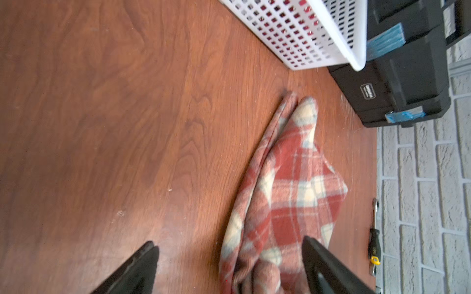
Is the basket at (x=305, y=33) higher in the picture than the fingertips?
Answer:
Yes.
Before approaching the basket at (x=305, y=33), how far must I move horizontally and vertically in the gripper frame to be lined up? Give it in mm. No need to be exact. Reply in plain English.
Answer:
Go 97 mm right and 120 mm up.
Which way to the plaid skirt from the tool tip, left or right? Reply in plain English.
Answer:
For the plaid skirt, it's right.
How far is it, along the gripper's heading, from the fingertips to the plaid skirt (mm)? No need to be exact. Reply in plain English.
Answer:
Close to 156 mm.
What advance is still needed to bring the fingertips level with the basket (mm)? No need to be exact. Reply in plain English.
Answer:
199 mm in the pointing direction.
